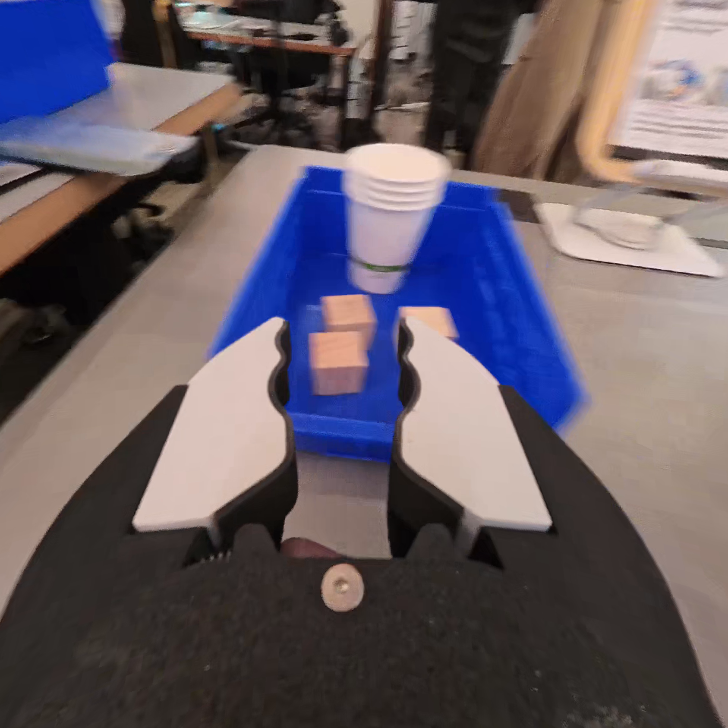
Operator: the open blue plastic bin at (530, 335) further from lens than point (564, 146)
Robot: nope
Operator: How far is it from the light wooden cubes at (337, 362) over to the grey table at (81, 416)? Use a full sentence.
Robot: The Euclidean distance from the light wooden cubes at (337, 362) to the grey table at (81, 416) measures 20.6 cm.
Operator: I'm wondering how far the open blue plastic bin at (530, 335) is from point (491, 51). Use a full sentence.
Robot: Measured point to point, point (491, 51) and the open blue plastic bin at (530, 335) are 170.5 cm apart.
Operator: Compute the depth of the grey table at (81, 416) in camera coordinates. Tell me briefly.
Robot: The grey table at (81, 416) sits 26.6 cm from the camera.
